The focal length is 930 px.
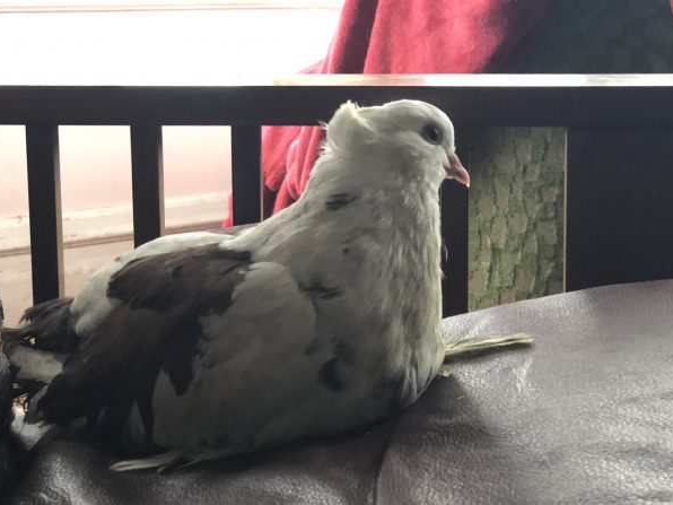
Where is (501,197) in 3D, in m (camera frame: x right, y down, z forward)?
(0.17, -0.06, 0.96)

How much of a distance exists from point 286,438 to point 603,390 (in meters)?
0.21

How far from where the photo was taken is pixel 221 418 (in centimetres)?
49

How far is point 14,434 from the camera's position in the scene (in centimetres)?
58

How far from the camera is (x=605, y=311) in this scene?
0.70 m

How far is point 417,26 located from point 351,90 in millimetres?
361

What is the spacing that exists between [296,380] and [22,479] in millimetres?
166

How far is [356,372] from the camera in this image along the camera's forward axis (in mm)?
494

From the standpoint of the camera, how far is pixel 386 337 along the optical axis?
1.65 feet

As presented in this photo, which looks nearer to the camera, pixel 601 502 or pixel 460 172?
pixel 601 502

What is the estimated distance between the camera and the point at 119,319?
0.51 metres

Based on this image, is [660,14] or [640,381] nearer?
[640,381]

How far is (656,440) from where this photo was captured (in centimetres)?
52

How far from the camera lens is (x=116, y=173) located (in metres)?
1.67

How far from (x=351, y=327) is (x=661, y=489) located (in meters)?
0.17

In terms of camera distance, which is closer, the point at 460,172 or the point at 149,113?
the point at 460,172

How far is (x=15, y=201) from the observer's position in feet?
5.28

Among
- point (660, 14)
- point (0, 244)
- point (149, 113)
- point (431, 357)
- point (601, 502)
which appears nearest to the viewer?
point (601, 502)

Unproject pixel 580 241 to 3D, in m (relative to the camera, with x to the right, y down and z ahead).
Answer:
(0.20, -0.01, 0.78)

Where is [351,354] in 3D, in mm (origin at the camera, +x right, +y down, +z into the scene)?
(8, 53, 491)

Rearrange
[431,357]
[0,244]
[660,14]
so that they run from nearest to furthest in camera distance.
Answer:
[431,357]
[660,14]
[0,244]

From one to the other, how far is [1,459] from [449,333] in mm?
318

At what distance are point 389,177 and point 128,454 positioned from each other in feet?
0.69
